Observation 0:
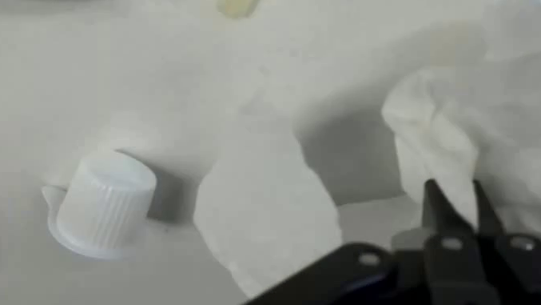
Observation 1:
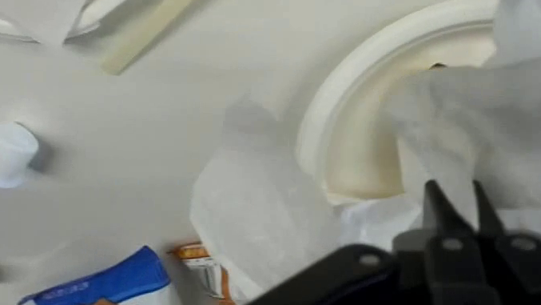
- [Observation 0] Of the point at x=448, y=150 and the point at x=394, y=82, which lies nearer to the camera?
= point at x=448, y=150
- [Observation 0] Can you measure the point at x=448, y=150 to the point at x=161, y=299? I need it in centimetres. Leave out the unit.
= 16.7
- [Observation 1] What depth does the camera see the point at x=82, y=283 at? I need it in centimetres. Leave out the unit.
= 43.5
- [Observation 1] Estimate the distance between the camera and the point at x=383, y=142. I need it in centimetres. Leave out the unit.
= 37.4
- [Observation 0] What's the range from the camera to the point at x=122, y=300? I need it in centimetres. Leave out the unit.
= 27.6
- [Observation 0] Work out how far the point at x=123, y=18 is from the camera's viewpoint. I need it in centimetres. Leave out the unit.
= 20.2
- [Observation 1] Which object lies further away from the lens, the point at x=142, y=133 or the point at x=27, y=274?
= point at x=27, y=274
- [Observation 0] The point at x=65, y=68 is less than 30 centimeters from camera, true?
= yes
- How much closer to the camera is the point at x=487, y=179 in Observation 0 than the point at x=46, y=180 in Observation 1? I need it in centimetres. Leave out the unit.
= 25.9
